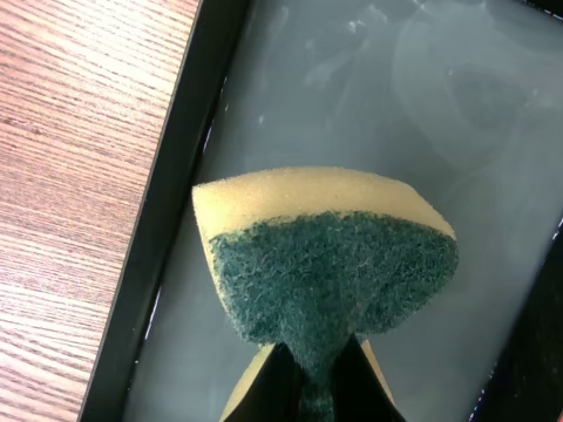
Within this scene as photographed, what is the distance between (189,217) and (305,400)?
10.9cm

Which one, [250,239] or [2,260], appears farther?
[2,260]

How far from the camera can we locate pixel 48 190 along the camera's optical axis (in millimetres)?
172

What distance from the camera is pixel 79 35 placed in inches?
6.34

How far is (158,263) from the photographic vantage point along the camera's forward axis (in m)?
0.165

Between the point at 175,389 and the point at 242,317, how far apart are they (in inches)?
5.23

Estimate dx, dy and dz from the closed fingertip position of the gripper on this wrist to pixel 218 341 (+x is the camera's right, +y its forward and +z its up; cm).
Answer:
(-3.8, 8.8, -2.8)

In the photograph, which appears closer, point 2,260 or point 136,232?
point 136,232

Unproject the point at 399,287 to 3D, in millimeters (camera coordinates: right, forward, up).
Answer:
(26, 81, -17)

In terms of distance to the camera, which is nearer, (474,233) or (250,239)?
(250,239)

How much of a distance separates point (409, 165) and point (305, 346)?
11.7 cm

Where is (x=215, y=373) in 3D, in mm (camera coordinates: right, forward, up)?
(-31, 185, -78)

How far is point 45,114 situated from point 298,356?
15.2 centimetres

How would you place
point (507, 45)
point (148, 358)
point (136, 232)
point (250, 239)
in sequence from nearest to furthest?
point (250, 239), point (136, 232), point (507, 45), point (148, 358)

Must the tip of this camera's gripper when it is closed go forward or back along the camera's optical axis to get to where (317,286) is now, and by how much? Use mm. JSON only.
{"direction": "back", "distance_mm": 20}

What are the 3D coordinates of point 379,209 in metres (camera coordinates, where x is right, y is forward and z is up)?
(0.020, 0.076, 0.000)

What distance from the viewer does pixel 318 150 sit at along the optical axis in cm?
16.7

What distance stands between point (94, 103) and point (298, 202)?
0.416 feet

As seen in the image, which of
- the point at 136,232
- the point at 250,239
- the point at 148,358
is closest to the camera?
the point at 250,239

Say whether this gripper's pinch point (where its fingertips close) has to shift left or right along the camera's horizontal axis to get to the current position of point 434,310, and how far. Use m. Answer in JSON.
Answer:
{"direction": "right", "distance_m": 0.067}

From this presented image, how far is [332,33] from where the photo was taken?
0.158 meters

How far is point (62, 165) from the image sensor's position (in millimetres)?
170

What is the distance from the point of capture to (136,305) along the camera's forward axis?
0.515 ft

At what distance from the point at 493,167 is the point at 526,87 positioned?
0.126 feet

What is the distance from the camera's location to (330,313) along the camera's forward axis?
0.245ft

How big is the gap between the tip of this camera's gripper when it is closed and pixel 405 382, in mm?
120

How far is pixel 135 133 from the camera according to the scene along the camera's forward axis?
168 millimetres
